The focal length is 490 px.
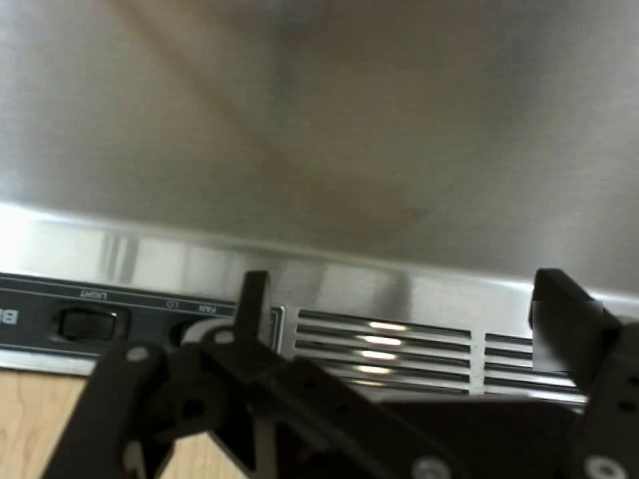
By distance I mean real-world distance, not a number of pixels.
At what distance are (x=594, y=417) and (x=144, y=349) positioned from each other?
0.288 feet

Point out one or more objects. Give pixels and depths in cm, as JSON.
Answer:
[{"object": "light switch", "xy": [87, 324], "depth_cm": 19.7}, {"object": "control panel", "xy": [35, 313], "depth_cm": 19.6}]

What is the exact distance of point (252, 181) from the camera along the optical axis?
177mm

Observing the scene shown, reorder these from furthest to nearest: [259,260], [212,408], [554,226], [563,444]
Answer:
[259,260] → [554,226] → [212,408] → [563,444]

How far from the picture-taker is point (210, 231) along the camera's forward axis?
0.210m

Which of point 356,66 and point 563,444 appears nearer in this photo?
point 563,444

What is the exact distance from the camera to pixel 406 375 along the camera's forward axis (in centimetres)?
21.9

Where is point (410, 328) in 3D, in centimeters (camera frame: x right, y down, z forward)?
(4.1, 4.1, 22.3)

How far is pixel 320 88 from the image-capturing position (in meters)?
0.135

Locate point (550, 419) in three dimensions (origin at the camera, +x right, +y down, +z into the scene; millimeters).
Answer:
(43, 33, 91)

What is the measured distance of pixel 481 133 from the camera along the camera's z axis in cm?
14.7

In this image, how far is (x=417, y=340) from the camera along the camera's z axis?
22.3 centimetres

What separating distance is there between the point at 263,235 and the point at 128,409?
0.126 meters

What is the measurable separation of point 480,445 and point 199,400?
0.063m

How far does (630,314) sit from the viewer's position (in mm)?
242

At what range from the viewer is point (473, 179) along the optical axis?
16.7 cm

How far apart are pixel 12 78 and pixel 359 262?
14.6 centimetres

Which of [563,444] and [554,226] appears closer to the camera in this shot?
[563,444]
